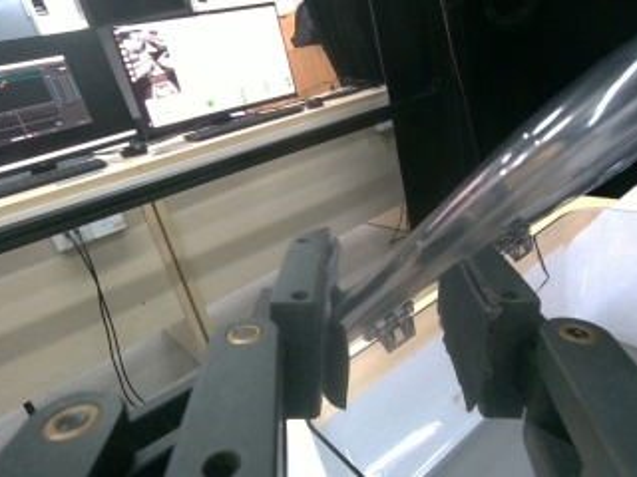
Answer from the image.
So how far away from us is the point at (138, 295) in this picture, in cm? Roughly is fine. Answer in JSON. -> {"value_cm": 129}
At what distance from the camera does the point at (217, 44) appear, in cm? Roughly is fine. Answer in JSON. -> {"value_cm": 156}
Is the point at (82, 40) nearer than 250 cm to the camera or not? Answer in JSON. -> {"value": true}
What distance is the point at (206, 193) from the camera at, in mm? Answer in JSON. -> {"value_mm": 1354}
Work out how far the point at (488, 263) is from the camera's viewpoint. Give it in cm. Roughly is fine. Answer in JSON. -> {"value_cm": 9}
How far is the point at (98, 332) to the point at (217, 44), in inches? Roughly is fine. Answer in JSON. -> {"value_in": 41}
